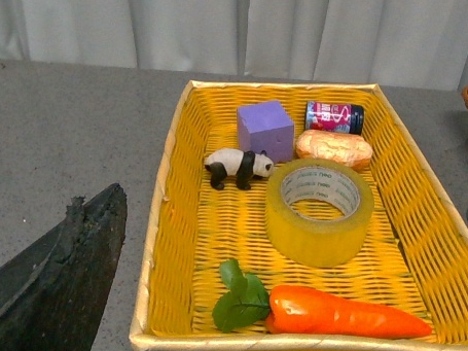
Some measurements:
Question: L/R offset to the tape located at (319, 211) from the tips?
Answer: Right: 64mm.

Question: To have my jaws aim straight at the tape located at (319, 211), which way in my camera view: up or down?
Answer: Down.

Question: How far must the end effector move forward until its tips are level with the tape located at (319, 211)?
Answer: 279mm.

